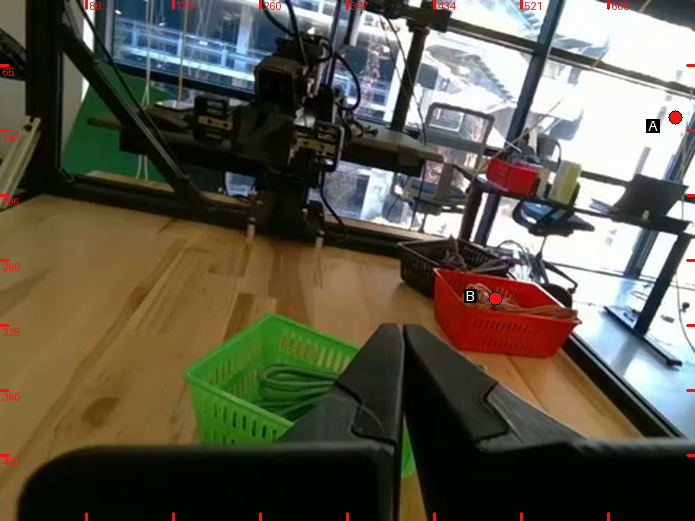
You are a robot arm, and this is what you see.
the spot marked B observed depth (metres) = 0.52
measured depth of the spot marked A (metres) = 3.62
